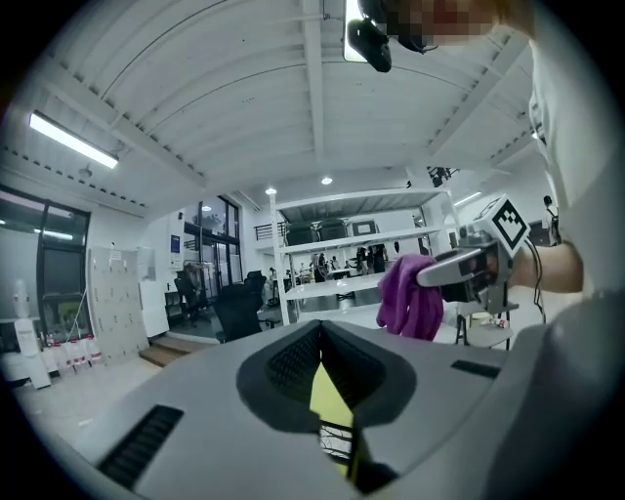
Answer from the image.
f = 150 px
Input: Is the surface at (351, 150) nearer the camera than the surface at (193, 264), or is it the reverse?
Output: the surface at (351, 150)
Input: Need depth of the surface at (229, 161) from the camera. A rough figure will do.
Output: about 1.8 meters
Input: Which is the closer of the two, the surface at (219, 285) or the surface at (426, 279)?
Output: the surface at (426, 279)
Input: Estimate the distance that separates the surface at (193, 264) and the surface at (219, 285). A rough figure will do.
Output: about 1.6 meters
